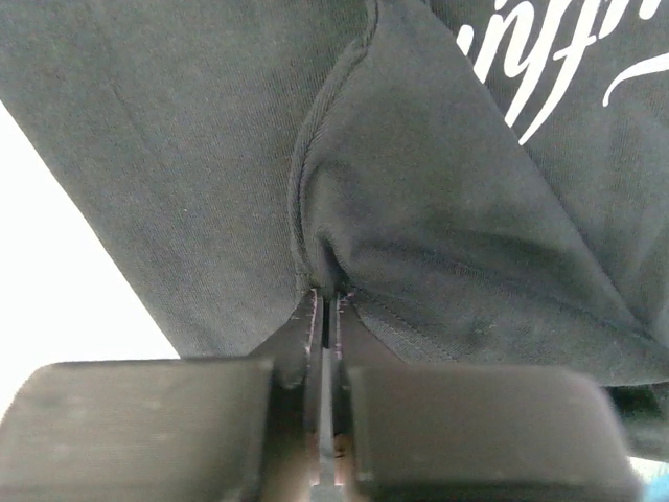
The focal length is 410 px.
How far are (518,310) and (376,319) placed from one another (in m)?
0.05

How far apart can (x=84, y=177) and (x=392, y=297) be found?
0.10 metres

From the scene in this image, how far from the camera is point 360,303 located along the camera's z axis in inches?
5.70

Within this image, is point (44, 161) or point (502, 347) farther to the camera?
point (502, 347)

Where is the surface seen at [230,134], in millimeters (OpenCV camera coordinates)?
(-31, -34, 118)

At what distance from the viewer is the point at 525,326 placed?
15.3 centimetres

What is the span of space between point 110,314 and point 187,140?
0.08 metres

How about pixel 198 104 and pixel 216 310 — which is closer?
pixel 198 104

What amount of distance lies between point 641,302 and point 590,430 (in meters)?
0.17

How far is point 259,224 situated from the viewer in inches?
5.32

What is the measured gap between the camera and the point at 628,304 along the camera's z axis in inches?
6.44

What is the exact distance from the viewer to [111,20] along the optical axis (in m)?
0.10

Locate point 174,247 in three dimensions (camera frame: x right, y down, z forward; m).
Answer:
(-0.054, -0.001, 0.137)

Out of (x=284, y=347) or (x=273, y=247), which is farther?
(x=273, y=247)

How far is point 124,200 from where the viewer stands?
126 mm

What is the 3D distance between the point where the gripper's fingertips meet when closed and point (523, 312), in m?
0.07

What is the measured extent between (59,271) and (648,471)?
310mm

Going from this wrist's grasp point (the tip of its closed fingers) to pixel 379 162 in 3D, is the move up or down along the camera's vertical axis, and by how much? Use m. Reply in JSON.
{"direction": "up", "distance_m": 0.044}

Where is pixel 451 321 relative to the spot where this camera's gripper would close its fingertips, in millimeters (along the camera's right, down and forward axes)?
(45, 8, 0)

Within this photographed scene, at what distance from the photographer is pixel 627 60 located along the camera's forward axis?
0.12 metres

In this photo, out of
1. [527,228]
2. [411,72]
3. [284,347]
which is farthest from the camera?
[527,228]

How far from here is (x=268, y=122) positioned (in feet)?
0.39

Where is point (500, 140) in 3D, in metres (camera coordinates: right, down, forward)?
(0.050, -0.033, 0.123)

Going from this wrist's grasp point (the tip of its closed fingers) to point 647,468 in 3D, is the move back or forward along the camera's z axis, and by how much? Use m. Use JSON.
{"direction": "forward", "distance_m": 0.075}

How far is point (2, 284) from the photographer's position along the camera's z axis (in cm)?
14.8

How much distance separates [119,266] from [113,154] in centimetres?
4.0

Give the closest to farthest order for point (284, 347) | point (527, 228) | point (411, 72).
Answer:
point (284, 347)
point (411, 72)
point (527, 228)
